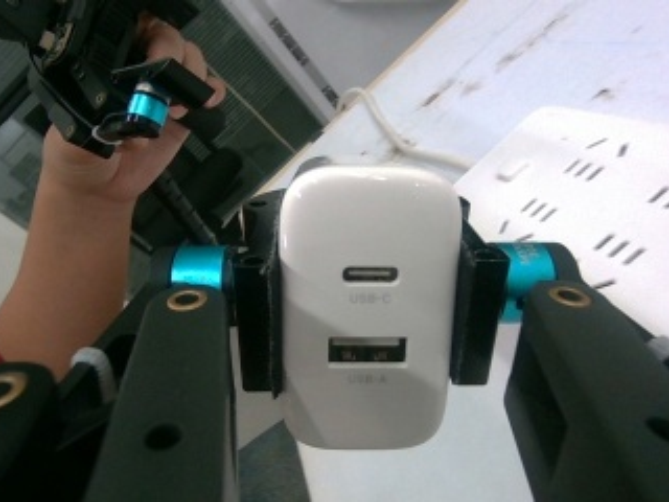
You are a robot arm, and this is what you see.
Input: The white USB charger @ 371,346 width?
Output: 0.032 meters
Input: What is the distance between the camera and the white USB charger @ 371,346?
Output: 0.089 meters
